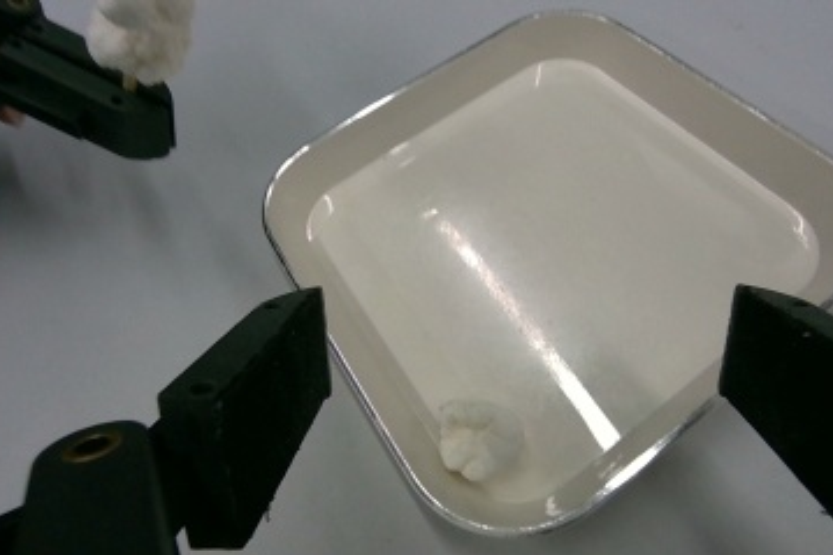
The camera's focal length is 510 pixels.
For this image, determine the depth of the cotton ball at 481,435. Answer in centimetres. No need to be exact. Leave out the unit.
13
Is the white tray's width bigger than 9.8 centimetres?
Yes
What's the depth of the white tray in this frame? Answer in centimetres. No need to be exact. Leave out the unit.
17
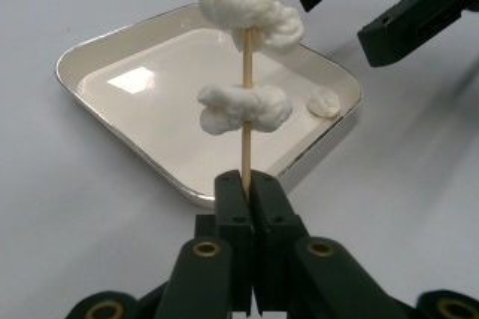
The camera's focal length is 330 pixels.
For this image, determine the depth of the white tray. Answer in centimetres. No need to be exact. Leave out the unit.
22
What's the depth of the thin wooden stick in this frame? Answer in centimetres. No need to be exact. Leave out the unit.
10
